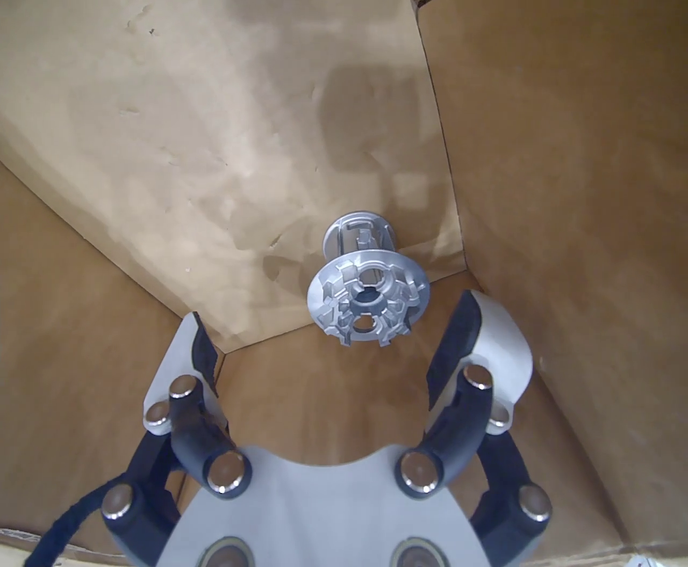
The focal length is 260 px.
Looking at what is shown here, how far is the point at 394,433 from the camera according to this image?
0.14 meters

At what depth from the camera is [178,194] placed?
0.14 meters

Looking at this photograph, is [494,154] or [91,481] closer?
[494,154]

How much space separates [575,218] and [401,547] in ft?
0.27

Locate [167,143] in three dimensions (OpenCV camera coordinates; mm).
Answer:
(-88, -71, 126)

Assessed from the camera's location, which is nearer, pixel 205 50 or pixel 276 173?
pixel 205 50

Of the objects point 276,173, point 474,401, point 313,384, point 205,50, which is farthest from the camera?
point 313,384

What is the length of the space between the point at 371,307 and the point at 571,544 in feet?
0.38

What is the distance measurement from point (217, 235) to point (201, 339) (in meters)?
0.08

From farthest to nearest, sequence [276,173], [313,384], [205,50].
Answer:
[313,384], [276,173], [205,50]

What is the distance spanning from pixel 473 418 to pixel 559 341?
5.1cm

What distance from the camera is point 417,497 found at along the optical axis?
5.1 cm

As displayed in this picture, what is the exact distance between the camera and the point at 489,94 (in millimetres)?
74

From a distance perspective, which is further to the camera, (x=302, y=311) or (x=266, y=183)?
(x=302, y=311)

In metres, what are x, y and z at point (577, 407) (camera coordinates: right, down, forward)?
(0.088, 0.046, 0.090)

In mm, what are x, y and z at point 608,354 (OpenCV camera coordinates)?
(72, 19, 65)

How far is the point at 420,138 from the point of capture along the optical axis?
12.9cm

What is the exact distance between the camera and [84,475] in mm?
121

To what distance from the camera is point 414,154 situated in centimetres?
13.4

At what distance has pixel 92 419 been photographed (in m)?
0.13

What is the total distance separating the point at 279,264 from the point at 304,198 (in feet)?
0.17

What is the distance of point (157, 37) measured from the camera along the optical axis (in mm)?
98

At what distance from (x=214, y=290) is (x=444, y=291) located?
16.7 cm
